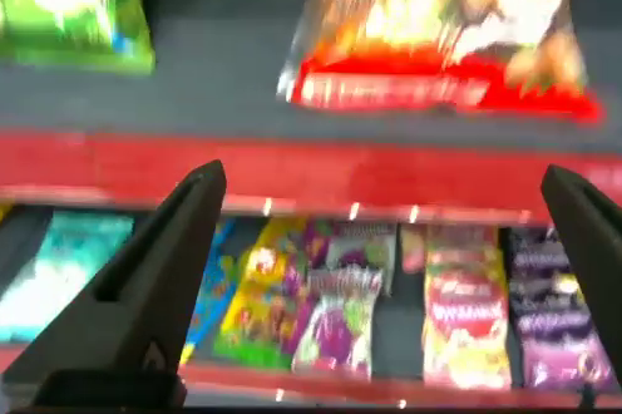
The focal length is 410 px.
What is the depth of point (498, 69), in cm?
21.5
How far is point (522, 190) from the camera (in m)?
0.213
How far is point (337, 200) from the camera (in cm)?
22.4
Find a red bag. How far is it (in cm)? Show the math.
Location: (438, 38)
Opposite edges: (297, 30), (576, 41)
Apparent size = sqrt((576 - 297)**2 + (41 - 30)**2) = 279 px
Real size ~ 15.7 cm
Distance = focal length * real size / apparent size = 410 * 15.7 / 279 = 23.1 cm
